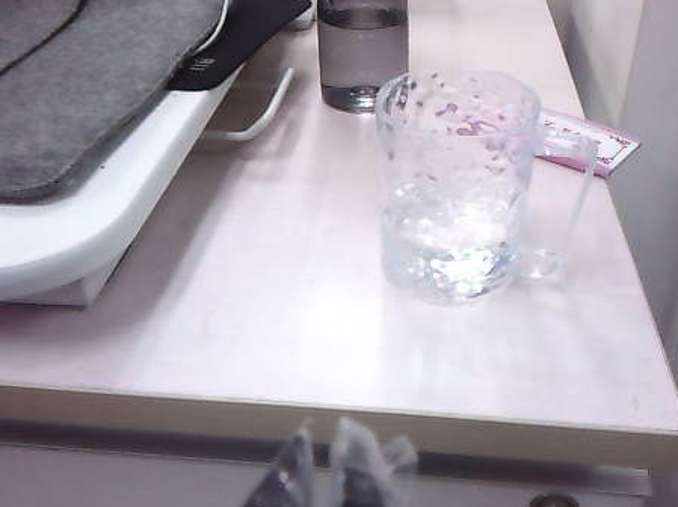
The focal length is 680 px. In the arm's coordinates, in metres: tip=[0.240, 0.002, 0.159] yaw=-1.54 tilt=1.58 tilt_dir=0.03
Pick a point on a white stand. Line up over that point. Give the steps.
White stand: pixel (36, 246)
Spot straight below the gripper: below the image
Error right in the image ~ -0.147 m
Error up in the image ~ 0.177 m
Image right, in the arm's axes = (cos(yaw), sin(yaw)) = (cos(-1.54), sin(-1.54)) = (0.031, -1.000)
Image up, in the arm's axes = (-sin(yaw), cos(yaw)) = (1.000, 0.031)
Move = error right * image right + error up * image up = -0.147 * (0.031, -1.000) + 0.177 * (1.000, 0.031) = (0.172, 0.152) m
Target = tip + move = (0.240, 0.002) + (0.172, 0.152) = (0.412, 0.154) m
Distance to move = sqrt(0.172**2 + 0.152**2) = 0.230 m
Lined up before moving (within 0.02 m)? 0.230 >= 0.02, so no
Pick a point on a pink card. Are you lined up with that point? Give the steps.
Pink card: pixel (616, 147)
Spot straight below the gripper: below the image
Error right in the image ~ 0.153 m
Error up in the image ~ 0.359 m
Image right, in the arm's axes = (cos(yaw), sin(yaw)) = (cos(-1.54), sin(-1.54)) = (0.031, -1.000)
Image up, in the arm's axes = (-sin(yaw), cos(yaw)) = (1.000, 0.031)
Move = error right * image right + error up * image up = 0.153 * (0.031, -1.000) + 0.359 * (1.000, 0.031) = (0.364, -0.142) m
Target = tip + move = (0.240, 0.002) + (0.364, -0.142) = (0.604, -0.140) m
Distance to move = sqrt(0.364**2 + (-0.142)**2) = 0.391 m
Lined up (within 0.02 m)? 0.391 >= 0.02, so no
